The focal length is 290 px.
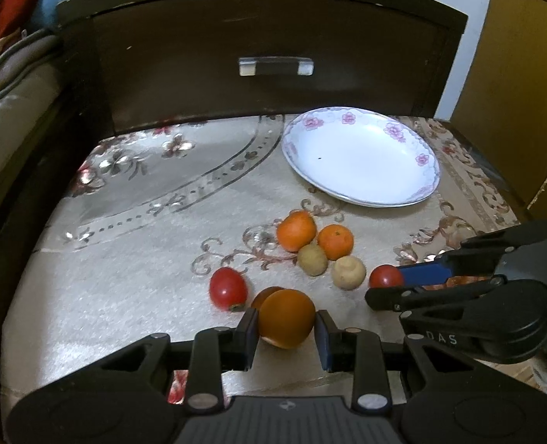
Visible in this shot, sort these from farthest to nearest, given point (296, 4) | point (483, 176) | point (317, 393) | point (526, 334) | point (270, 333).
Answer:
point (483, 176)
point (296, 4)
point (317, 393)
point (270, 333)
point (526, 334)

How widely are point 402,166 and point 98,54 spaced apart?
0.41 m

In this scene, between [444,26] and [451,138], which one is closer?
[444,26]

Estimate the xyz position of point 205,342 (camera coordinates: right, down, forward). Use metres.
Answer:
(-0.023, 0.040, 0.089)

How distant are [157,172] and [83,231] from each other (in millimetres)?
109

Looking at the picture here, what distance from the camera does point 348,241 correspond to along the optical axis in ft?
0.77

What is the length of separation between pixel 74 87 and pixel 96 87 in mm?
36

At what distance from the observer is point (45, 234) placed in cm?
23.1

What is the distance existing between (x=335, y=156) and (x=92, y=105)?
330 mm

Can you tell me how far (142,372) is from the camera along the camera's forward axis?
6.5 cm

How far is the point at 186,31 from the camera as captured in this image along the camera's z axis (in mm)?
275

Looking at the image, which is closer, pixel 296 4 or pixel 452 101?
pixel 296 4

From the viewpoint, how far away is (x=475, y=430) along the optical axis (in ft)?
0.12

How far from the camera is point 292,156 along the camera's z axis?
0.957 feet

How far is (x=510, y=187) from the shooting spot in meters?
0.64

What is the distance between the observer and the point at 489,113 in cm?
67.4

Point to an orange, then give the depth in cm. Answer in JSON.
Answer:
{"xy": [285, 318], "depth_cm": 13.3}

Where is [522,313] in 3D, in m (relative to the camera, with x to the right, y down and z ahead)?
(0.109, 0.037, 0.086)
